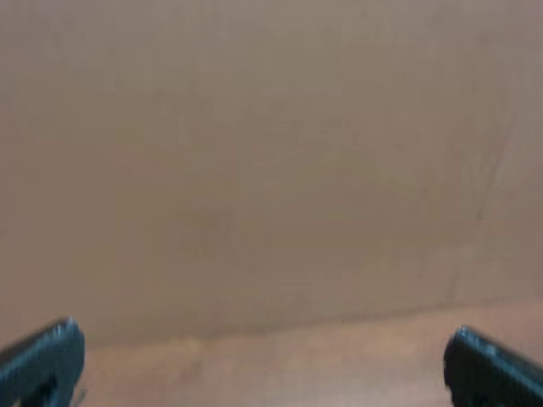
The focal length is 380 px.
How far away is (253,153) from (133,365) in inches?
15.04

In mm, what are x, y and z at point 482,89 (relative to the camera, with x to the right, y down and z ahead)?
(249, -134, 451)

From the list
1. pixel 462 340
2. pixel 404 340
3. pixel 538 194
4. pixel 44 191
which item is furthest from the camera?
pixel 404 340

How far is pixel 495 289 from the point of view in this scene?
66.7 centimetres

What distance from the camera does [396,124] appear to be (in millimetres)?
457

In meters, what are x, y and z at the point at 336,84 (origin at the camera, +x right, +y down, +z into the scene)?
(0.070, -0.130, 0.416)

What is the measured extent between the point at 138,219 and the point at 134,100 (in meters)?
0.155

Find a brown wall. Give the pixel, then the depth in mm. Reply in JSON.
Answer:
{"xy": [266, 147], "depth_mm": 447}

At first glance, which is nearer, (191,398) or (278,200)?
(278,200)

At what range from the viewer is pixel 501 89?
1.496 ft

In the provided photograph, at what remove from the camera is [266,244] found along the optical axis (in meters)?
0.530

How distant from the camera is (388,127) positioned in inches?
18.01

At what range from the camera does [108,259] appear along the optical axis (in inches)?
19.84

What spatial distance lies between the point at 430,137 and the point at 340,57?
0.530ft

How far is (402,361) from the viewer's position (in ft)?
1.899

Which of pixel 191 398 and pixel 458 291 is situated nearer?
pixel 191 398

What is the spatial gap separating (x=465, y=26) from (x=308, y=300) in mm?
424

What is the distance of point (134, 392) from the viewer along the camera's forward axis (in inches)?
21.21
